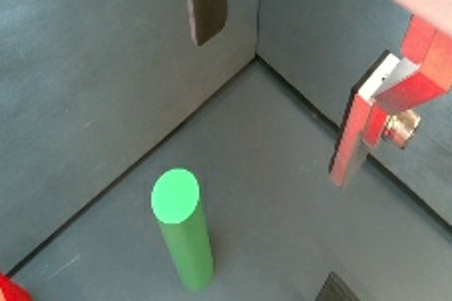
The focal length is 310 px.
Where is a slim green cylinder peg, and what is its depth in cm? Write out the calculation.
Location: (176, 202)
Endpoints: (161, 234), (206, 225)
Size in the image = sqrt((206 - 161)**2 + (234 - 225)**2) = 46 px
Real size ~ 3.2 cm
Distance from the camera = focal length * real size / size in the image = 310 * 3.2 / 46 = 21.6 cm
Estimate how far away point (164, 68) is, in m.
0.347
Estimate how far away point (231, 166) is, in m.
0.342
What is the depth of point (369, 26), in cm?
33.7
